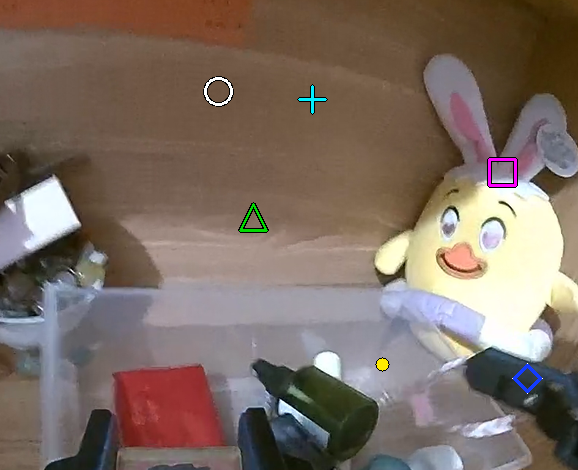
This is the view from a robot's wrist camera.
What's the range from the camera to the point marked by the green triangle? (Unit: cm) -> approx. 39.0 cm
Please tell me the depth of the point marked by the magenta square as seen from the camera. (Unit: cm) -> approx. 38.0 cm
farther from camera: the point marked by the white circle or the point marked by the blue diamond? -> the point marked by the white circle
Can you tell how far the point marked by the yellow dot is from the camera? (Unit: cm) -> approx. 35.2 cm
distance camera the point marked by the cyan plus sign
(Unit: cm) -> approx. 36.0 cm
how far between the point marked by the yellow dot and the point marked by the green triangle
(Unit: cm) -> approx. 16.4 cm
